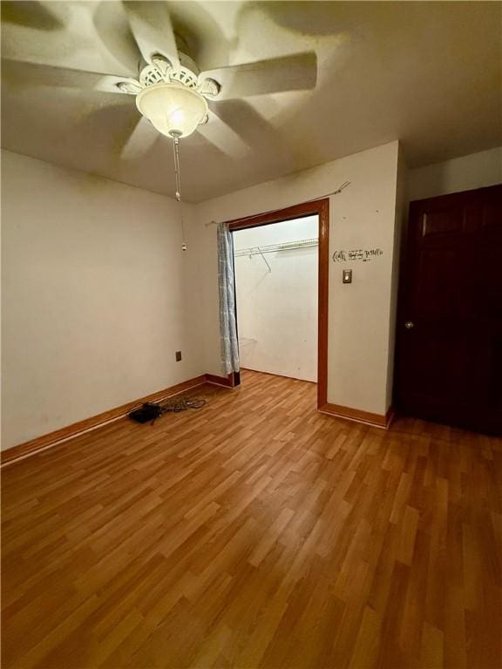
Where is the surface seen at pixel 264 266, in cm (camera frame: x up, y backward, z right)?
(100, -386, 20)

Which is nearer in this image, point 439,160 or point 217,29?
point 217,29

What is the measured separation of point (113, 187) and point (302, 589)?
3.31 metres

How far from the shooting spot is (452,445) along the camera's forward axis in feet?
6.84

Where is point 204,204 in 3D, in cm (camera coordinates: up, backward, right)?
(164, -329, -59)

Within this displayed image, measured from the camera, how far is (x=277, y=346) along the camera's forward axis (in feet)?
12.7

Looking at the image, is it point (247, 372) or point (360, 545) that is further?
point (247, 372)

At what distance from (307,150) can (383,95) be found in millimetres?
678

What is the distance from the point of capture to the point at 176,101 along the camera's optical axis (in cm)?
123

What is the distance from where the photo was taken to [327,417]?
2594 mm

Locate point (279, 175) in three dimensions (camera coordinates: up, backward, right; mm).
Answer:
(1558, -2555, 277)

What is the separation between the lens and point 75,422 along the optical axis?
241 centimetres

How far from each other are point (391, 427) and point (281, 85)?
263cm

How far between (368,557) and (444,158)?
305cm

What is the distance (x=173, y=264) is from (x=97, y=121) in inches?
64.3

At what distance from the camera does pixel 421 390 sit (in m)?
2.48

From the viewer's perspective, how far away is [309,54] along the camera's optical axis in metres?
1.21

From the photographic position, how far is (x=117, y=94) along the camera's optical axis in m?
1.40

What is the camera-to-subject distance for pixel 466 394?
2.27m

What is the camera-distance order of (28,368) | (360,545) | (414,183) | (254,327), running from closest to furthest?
1. (360,545)
2. (28,368)
3. (414,183)
4. (254,327)

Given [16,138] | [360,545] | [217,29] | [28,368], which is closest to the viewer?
[217,29]

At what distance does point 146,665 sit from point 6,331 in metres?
2.21

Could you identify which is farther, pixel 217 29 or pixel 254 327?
pixel 254 327
